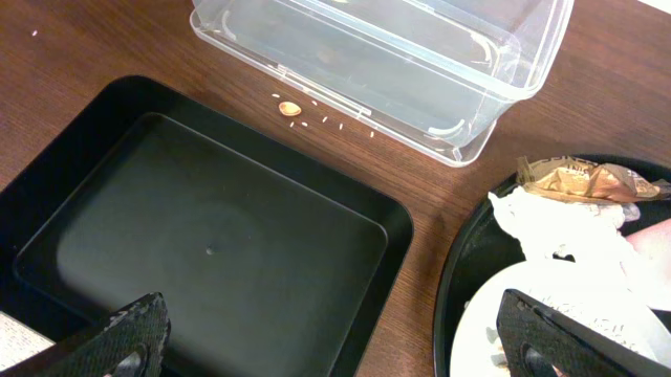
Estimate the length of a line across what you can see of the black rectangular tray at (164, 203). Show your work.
Physical span ≈ 27.2 cm
Opposite edges: (24, 171), (367, 340)
Apparent span = sqrt((367 - 24)^2 + (340 - 171)^2) = 382 px
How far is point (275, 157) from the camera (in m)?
0.286
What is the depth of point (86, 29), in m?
0.339
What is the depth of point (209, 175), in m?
0.293
